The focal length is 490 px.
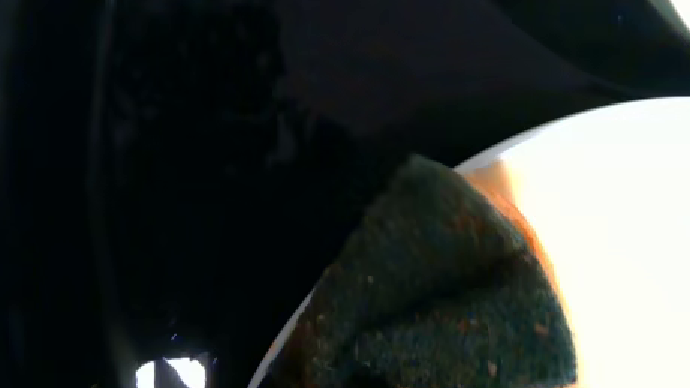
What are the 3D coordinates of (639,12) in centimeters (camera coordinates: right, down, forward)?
(6.6, -4.0, 11.1)

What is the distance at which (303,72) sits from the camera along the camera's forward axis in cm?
9.2

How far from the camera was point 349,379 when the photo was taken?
0.081m

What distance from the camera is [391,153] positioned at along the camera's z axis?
3.99 inches

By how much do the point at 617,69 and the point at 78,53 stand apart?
0.367 feet

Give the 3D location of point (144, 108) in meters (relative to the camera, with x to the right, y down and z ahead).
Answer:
(-0.036, -0.015, 0.085)

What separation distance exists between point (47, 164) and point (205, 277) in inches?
1.39

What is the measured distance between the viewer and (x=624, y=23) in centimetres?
11.0

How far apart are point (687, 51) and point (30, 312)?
152 mm

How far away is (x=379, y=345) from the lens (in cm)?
9.2

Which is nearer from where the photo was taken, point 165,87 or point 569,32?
point 165,87

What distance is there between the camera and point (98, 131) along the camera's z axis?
0.084m

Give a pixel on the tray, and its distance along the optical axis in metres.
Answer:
[216, 153], 0.091 metres

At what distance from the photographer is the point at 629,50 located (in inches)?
4.43

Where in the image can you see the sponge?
(455, 301)

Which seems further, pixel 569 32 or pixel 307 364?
pixel 569 32

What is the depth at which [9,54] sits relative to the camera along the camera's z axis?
77mm

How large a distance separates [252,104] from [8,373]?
0.069 m
